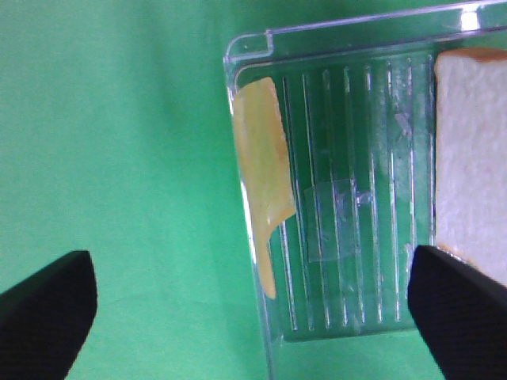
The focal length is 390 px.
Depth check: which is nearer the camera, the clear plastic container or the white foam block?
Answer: the white foam block
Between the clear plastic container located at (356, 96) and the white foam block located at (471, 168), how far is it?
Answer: 6.8 cm
